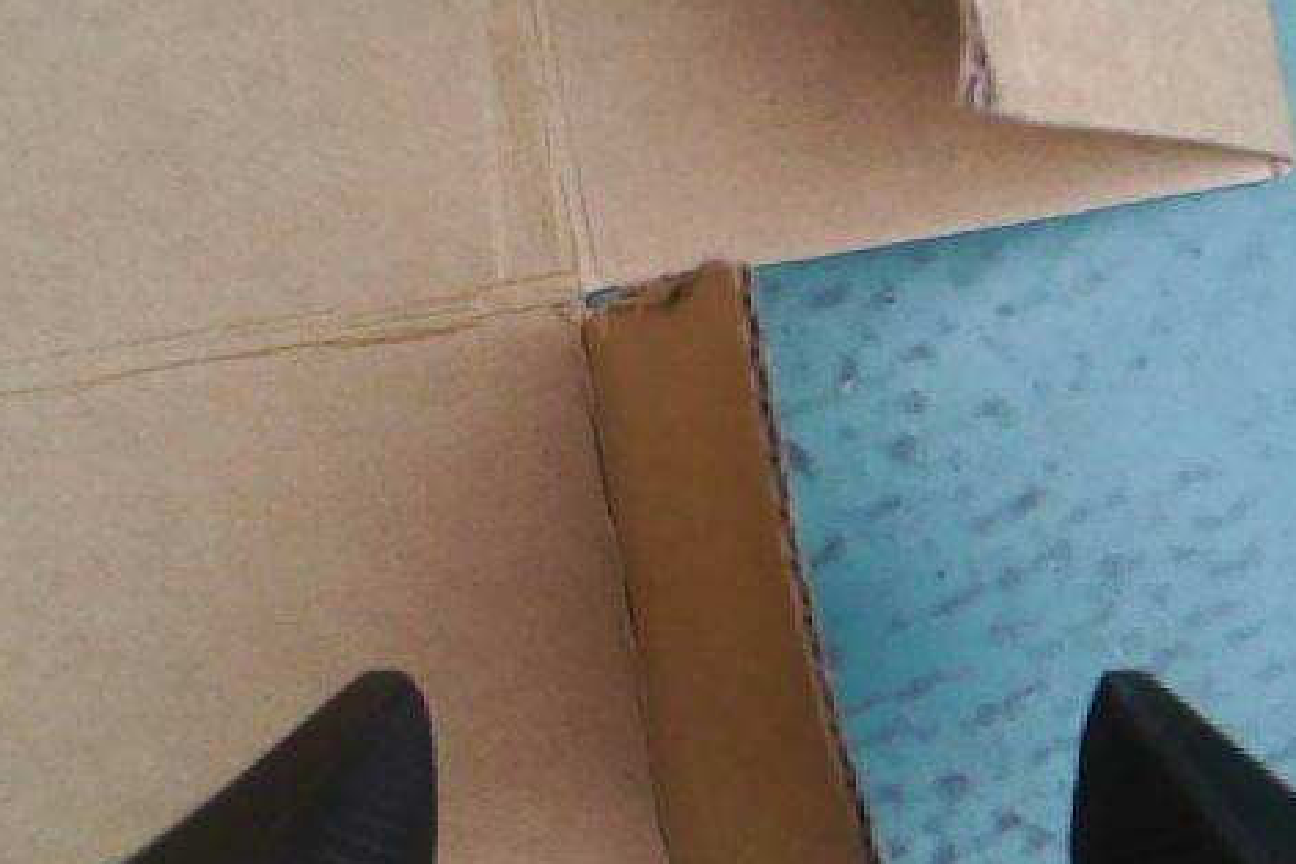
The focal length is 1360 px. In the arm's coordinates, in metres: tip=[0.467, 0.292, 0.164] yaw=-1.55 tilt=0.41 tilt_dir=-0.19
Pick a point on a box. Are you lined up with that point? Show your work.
Box: at (271, 125)
Spot straight below the gripper: (733, 737)
Error right in the picture ≈ -0.061 m
Error up in the picture ≈ 0.072 m
Picture right, in the arm's axes = (cos(yaw), sin(yaw)) = (cos(-1.55), sin(-1.55)) = (0.021, -1.000)
Picture up, in the arm's axes = (-sin(yaw), cos(yaw)) = (1.000, 0.021)
Move = error right × picture right + error up × picture up = -0.061 × (0.021, -1.000) + 0.072 × (1.000, 0.021) = (0.071, 0.063) m
New position = tip + move = (0.467, 0.292) + (0.071, 0.063) = (0.538, 0.355) m
Length of the move = √(0.071² + 0.063²) = 0.095 m
Lined up (within 0.02 m)? 0.095 ≥ 0.02, so no
